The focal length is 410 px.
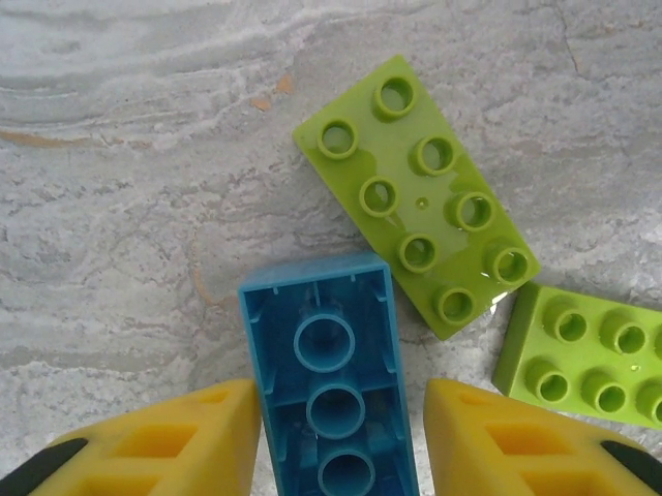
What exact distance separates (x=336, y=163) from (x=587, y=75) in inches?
2.78

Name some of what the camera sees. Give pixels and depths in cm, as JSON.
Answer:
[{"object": "upturned blue brick", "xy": [329, 351], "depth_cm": 9.1}]

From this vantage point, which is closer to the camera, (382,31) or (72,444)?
(72,444)

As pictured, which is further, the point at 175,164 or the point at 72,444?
the point at 175,164

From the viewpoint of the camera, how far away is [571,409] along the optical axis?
10.5 centimetres

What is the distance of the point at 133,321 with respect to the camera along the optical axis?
0.106 metres

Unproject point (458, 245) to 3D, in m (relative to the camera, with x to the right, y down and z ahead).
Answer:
(0.030, -0.001, 0.099)

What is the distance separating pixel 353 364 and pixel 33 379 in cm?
8.5

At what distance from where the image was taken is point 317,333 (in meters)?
0.095

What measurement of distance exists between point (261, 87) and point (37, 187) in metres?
0.061

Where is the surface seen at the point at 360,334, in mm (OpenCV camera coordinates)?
(6, 20, 97)

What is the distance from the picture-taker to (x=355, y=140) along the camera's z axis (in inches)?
3.61

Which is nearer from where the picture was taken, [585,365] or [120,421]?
[120,421]

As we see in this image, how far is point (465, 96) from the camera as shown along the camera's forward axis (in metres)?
0.103

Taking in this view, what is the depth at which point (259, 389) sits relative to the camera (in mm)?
86

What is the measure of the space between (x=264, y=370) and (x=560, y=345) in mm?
75

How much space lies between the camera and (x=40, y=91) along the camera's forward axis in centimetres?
9.7

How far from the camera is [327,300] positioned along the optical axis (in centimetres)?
9.3
